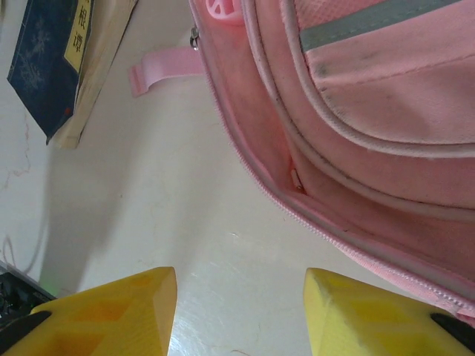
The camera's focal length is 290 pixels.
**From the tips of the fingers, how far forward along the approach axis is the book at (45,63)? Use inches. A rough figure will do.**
The book at (45,63) is 10in ahead.

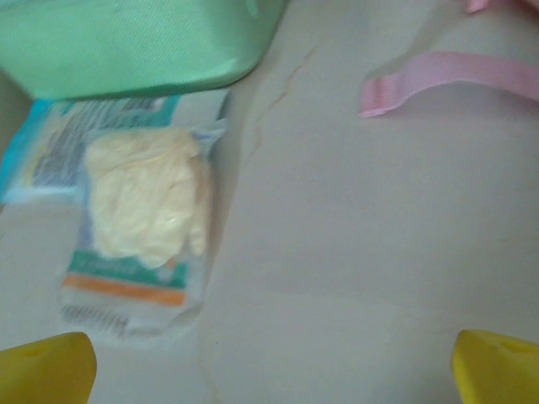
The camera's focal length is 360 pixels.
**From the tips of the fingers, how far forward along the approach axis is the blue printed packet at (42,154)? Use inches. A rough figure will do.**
The blue printed packet at (42,154) is 7in ahead.

